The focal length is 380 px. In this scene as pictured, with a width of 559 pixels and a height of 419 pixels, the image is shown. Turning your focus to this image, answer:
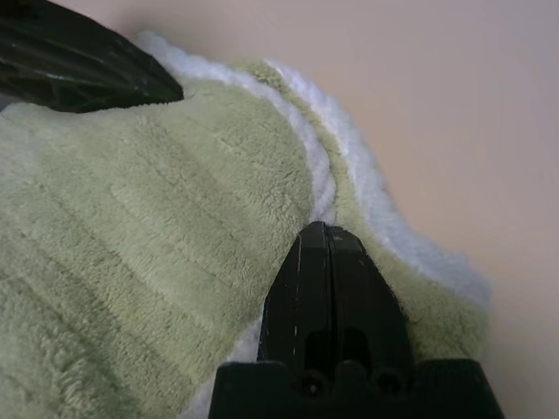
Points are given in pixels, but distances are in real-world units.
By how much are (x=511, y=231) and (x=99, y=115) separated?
149 mm

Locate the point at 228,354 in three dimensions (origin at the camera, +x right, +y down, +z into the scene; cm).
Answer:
(-1.4, 3.8, 10.0)

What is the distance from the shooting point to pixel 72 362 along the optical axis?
0.095 meters

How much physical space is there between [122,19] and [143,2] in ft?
0.048

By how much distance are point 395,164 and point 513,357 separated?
0.071 m

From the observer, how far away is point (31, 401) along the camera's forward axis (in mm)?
90

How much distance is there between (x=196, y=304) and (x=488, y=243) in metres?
0.093

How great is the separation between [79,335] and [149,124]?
0.071m

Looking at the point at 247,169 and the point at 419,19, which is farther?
the point at 419,19

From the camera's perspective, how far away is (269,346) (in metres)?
0.076

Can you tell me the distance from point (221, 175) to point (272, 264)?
0.034 meters

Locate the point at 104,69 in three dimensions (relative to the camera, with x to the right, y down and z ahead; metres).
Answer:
(-0.063, -0.051, 0.135)

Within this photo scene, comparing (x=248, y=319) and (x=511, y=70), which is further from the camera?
(x=511, y=70)

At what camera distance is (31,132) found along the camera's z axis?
13.1 cm

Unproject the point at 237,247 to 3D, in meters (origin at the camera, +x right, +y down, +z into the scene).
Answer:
(-0.012, 0.011, 0.114)

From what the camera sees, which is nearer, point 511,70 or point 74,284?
point 74,284

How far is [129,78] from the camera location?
0.134 meters

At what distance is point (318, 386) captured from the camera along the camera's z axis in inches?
2.54

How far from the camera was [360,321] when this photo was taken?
0.259ft

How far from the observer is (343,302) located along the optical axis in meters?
0.084

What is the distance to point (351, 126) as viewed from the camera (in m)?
0.135
